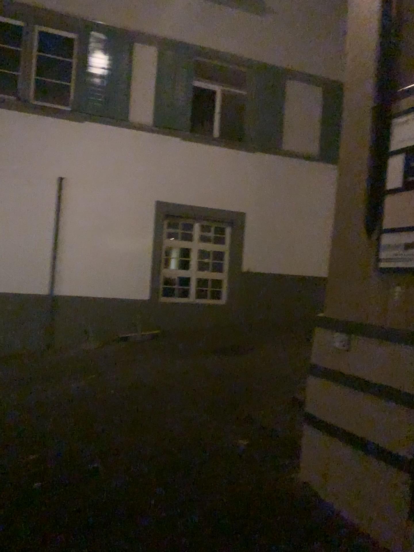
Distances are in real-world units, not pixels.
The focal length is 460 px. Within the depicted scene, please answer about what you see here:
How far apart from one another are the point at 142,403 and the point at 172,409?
0.39 meters

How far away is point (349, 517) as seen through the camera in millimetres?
2838

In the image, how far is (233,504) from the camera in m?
3.01

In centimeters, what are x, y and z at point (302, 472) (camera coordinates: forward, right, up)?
(329, 68, -145)

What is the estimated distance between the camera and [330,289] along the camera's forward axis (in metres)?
3.28

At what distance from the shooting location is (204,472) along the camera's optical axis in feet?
11.3

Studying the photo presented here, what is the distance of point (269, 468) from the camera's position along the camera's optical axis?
3.46 m

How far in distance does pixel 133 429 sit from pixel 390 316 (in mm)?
2626

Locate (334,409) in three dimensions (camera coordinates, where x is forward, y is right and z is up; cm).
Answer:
(310, 86, -94)

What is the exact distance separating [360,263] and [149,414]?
271 cm

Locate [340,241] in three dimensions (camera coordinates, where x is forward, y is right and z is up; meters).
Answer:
(3.23, 0.94, 0.20)

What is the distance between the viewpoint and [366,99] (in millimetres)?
3154

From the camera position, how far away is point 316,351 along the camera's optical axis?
3.32m

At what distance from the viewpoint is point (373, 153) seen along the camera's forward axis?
3.02 meters

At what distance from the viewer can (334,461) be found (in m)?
3.03

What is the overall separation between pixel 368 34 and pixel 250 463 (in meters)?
3.26
